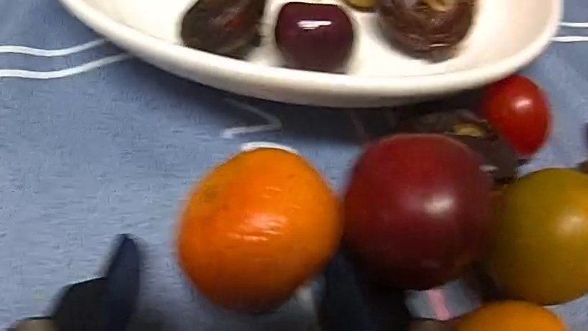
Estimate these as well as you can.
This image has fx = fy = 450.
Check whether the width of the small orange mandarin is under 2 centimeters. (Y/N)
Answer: N.
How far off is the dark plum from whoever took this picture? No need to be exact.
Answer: About 8 centimeters.
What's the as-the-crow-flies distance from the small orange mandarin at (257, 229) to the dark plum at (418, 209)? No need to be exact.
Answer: About 3 centimeters.
